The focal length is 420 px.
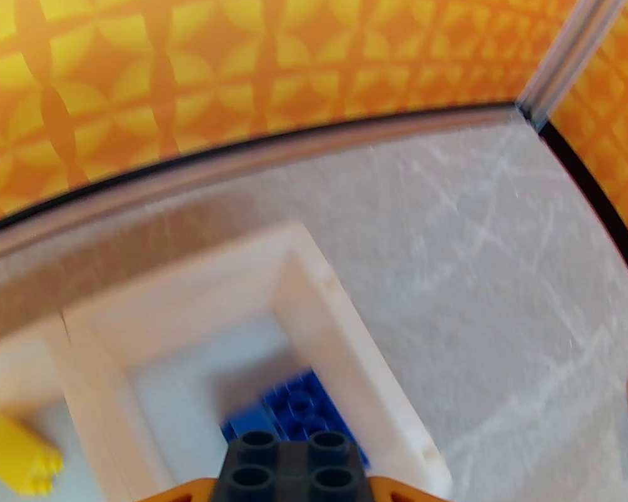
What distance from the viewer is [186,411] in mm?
215

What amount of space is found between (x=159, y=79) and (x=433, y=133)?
0.256 meters

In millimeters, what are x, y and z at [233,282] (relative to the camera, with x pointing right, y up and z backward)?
(-38, -15, -197)

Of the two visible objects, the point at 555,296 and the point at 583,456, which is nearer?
the point at 583,456

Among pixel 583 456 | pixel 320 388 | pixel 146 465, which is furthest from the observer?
pixel 583 456

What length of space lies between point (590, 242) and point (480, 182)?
0.147 meters

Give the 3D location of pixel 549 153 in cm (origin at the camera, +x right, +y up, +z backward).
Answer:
(27.9, 11.9, -42.4)

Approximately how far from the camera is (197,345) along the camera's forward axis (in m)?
0.235

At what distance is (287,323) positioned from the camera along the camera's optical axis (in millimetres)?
242

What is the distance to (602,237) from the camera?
1.235 feet

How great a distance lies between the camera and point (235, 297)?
21.4cm

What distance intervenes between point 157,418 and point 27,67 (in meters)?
0.223

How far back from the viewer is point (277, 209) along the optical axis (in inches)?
11.80

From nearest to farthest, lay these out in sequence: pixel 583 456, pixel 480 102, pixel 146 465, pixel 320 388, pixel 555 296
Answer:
pixel 146 465
pixel 320 388
pixel 583 456
pixel 555 296
pixel 480 102

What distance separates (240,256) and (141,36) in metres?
0.155

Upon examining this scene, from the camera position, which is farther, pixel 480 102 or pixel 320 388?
pixel 480 102

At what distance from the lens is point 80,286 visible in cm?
24.1

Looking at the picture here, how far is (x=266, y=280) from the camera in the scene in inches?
8.51

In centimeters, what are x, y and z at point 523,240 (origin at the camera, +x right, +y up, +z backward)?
(18.7, 1.3, -33.9)

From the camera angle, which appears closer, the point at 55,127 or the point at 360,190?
the point at 55,127

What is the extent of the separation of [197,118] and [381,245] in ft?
0.541

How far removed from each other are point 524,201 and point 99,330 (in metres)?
0.370

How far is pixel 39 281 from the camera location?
236 millimetres
